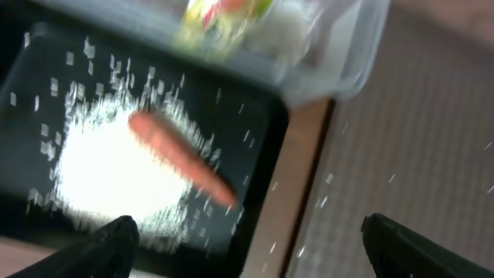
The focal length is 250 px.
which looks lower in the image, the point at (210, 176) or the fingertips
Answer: In the image, the fingertips appear lower than the point at (210, 176).
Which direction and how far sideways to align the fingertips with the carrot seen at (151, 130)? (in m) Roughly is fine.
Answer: Estimate: 0.09 m left.
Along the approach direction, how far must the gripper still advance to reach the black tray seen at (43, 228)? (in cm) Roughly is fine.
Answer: I'd say 9 cm.
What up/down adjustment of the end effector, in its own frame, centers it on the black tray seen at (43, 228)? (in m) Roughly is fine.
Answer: Shift 0.10 m down.
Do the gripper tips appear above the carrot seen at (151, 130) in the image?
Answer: No.
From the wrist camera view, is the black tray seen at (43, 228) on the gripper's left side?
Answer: Yes.
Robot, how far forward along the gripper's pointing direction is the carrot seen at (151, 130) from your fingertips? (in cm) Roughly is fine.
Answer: 13 cm or so.
